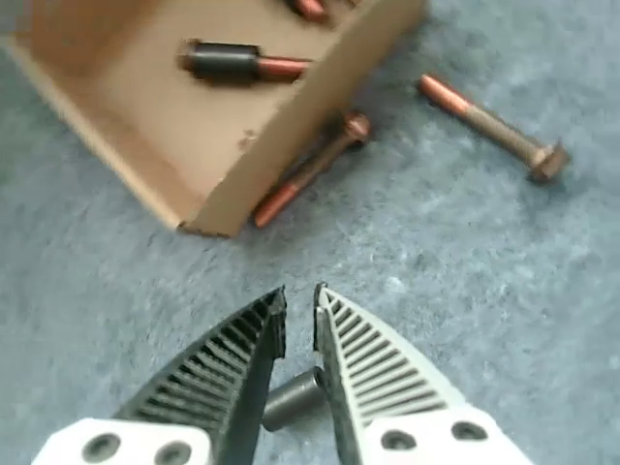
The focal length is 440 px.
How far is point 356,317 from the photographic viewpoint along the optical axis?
0.109 metres

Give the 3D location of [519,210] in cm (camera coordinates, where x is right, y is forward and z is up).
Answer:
(9.2, 19.2, 1.0)

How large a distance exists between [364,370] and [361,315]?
1.9 centimetres

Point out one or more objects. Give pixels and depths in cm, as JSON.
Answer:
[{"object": "box", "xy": [320, 87], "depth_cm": 18.9}, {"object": "sleeve", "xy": [293, 399], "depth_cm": 20.1}, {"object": "bench", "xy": [465, 292], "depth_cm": 19.5}, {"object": "bolt", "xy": [310, 170], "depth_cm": 21.5}]

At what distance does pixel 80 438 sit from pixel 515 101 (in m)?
0.202

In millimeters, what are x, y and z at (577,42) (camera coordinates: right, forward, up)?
(118, 191, 84)

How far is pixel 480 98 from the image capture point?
0.201 m

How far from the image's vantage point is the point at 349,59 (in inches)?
7.55

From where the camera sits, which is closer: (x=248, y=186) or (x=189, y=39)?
(x=248, y=186)

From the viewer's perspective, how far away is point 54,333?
0.265 metres

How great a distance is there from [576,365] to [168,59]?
0.258m

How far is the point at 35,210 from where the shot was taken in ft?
0.912

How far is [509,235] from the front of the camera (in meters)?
0.192

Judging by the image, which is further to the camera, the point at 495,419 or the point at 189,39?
the point at 189,39

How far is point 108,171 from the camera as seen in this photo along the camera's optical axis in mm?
263

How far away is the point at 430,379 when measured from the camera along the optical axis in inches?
3.46

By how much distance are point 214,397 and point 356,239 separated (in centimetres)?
13.4

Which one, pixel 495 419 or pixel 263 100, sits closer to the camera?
pixel 495 419
